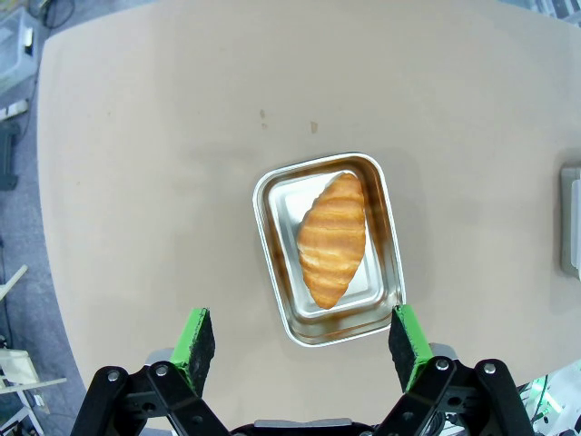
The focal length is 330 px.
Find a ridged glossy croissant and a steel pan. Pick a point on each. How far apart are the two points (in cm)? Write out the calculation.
Ridged glossy croissant: at (332, 239), depth ≈ 32.0 cm
Steel pan: at (273, 272), depth ≈ 34.2 cm
Offset across the image ≈ 6.9 cm
Depth offset = 34.2 − 32.0 = 2.2 cm
Straight-line distance = √(offset across the image² + depth offset²) = √(6.9² + 2.2²) = 7.2 cm
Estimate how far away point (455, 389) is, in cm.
8.3
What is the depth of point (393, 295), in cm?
36.9
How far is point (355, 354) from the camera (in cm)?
38.2
